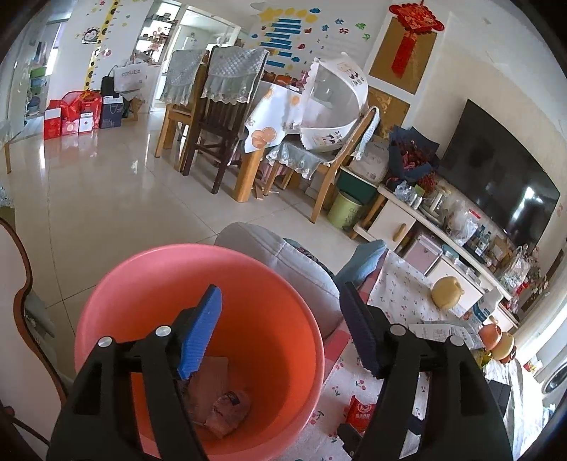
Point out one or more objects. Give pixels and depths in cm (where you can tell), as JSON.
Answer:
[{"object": "pink plastic bucket", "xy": [106, 308], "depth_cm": 13.8}, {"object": "crumpled wrapper", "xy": [226, 412]}, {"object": "red snack packet", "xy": [359, 412]}, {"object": "cherry-print cloth", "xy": [400, 294], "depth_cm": 38.8}]

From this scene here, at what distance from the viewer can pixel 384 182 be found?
143.2 cm

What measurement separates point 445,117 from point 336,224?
126.0cm

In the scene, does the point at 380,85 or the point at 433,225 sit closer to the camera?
the point at 433,225

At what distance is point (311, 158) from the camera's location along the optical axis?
1.330 meters

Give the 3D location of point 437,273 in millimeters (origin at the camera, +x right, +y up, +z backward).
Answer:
(1095, -291, -1201)

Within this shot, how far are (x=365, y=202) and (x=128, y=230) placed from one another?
148.9cm

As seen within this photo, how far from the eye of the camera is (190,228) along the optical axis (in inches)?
40.86

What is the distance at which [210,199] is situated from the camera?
1.315 metres

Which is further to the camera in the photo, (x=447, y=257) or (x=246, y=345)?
(x=447, y=257)

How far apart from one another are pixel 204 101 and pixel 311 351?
1448mm

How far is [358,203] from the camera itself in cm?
149.7

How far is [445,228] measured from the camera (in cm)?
117.5

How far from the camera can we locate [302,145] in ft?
4.484

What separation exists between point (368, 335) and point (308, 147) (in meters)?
1.364

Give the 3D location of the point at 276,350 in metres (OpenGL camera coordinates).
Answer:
(-0.005, -0.135, -0.221)

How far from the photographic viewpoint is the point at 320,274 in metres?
0.329

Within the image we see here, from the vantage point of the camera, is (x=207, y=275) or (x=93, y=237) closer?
(x=207, y=275)
